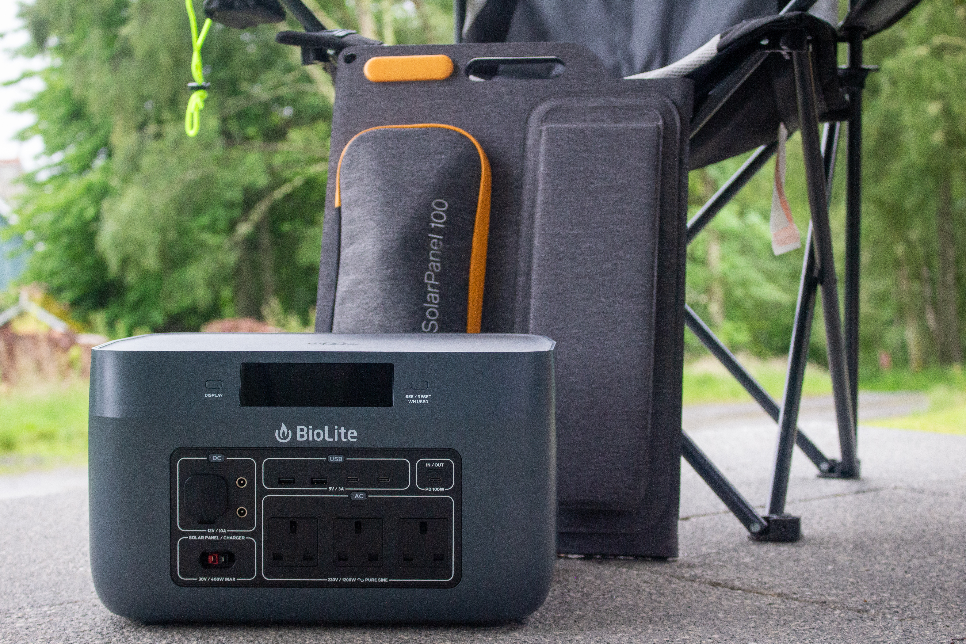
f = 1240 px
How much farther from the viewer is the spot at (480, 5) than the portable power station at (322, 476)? 0.52 m
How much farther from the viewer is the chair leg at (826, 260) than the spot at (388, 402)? 0.38 m
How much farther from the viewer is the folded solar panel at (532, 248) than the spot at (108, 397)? 0.26 m
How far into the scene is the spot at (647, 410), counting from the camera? 1.21 m
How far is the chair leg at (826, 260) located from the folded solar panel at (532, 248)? 0.36 m
